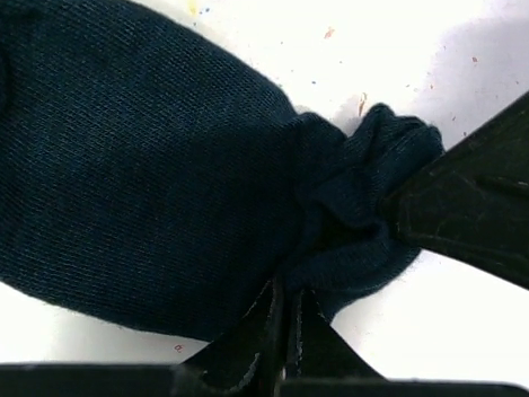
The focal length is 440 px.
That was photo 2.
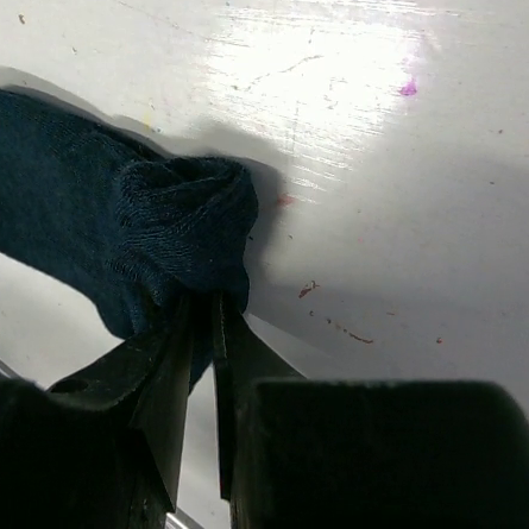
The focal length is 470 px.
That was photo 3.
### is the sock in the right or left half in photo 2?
Left.

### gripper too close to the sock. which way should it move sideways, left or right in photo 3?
Right.

